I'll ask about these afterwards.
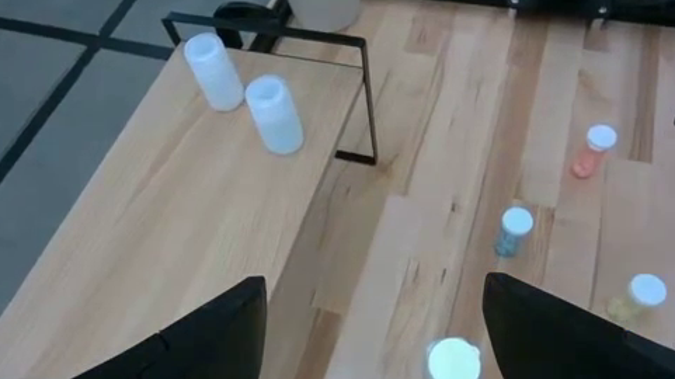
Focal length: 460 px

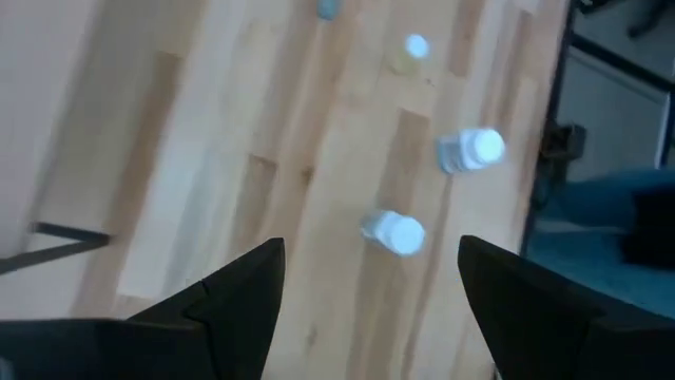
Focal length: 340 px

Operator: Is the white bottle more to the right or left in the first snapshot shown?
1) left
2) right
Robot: 1
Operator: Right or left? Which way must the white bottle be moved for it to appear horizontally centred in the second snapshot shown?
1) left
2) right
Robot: 1
